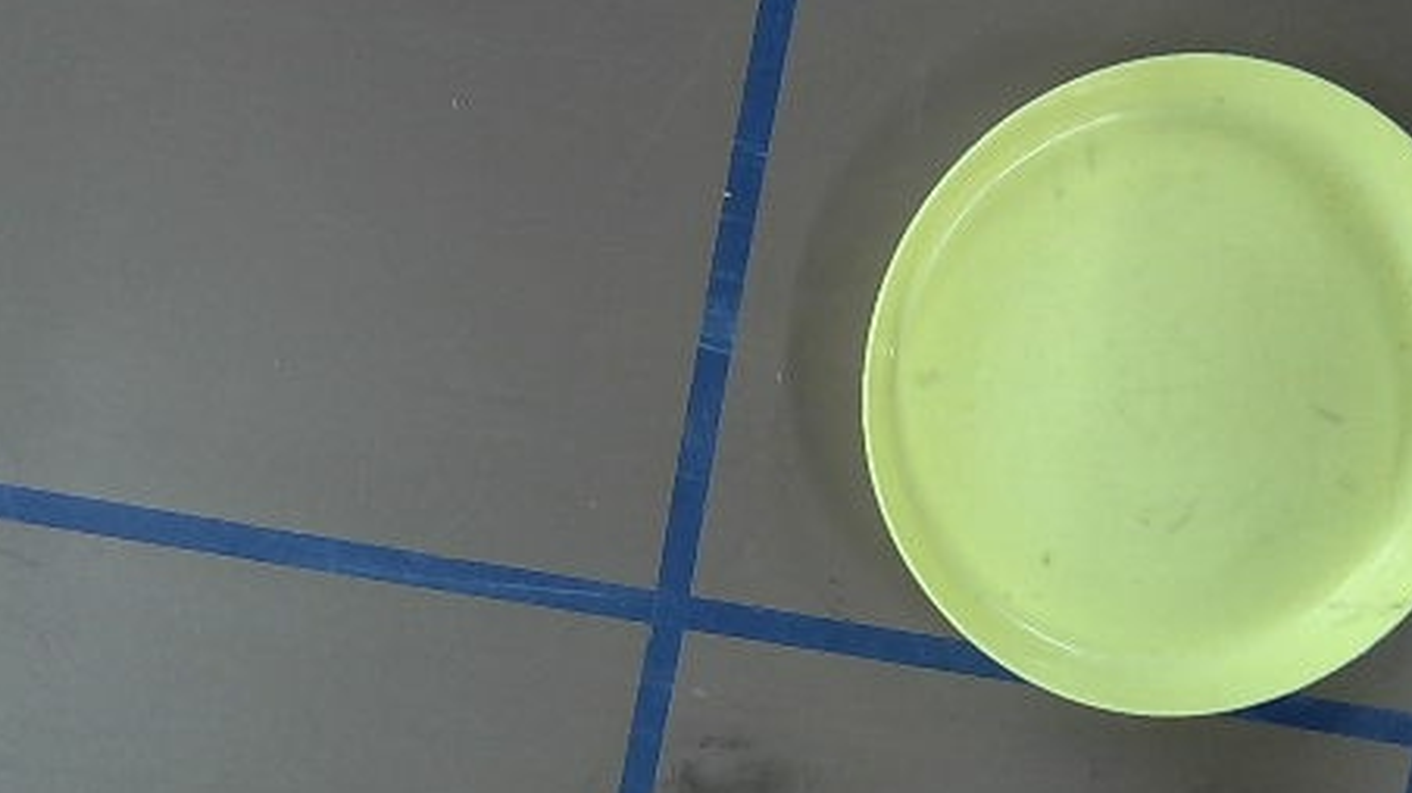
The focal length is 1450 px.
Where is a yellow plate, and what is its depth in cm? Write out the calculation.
Location: (1185, 388)
Edges: (1034, 684), (1335, 84)
Size in the image = √((1335 − 1034)² + (684 − 84)²) = 671 px
Actual size ≈ 18.6 cm
Depth = focal length × actual size / size in the image = 1450 × 18.6 / 671 = 40.2 cm
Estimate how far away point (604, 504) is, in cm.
41.5
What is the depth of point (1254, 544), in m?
0.42
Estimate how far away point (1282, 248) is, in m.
0.41
